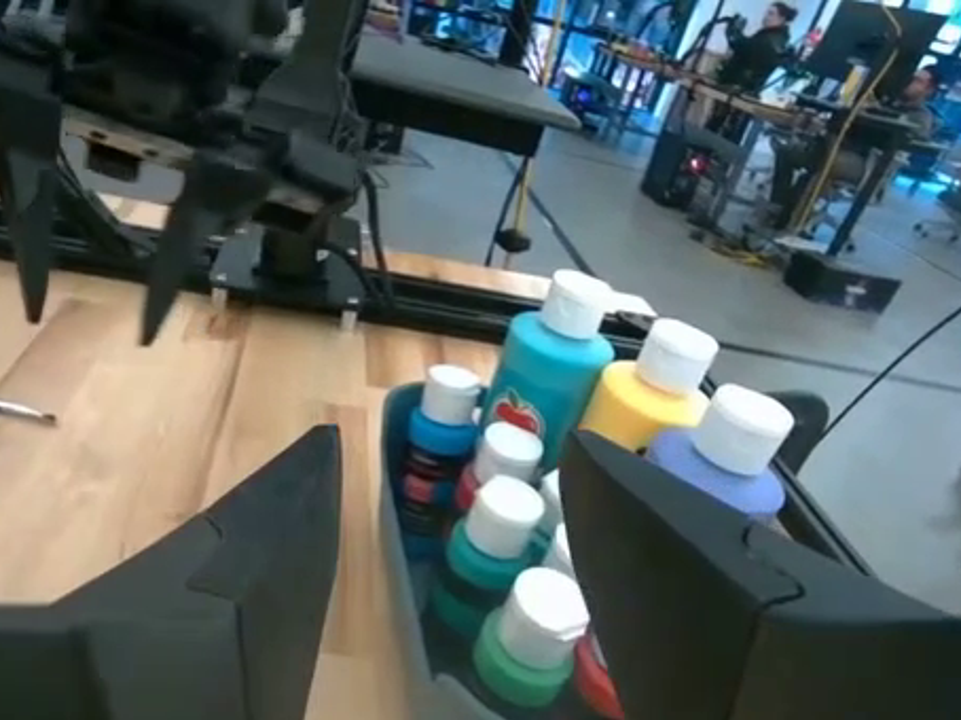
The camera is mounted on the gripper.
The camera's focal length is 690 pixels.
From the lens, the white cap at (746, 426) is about 23.5 cm away.
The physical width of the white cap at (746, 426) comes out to 2.7 cm.
